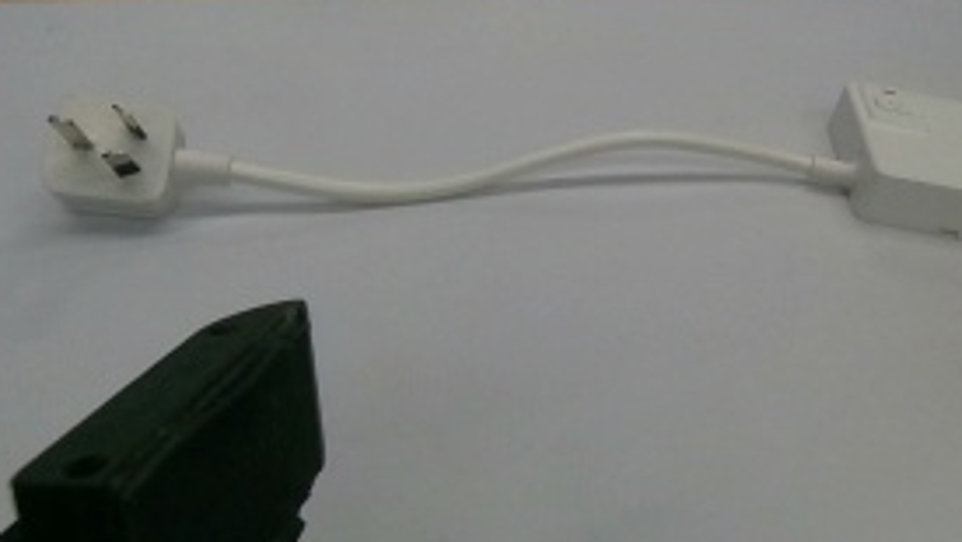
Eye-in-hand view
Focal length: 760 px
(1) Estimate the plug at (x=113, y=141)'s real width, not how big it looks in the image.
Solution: 3.8 cm.
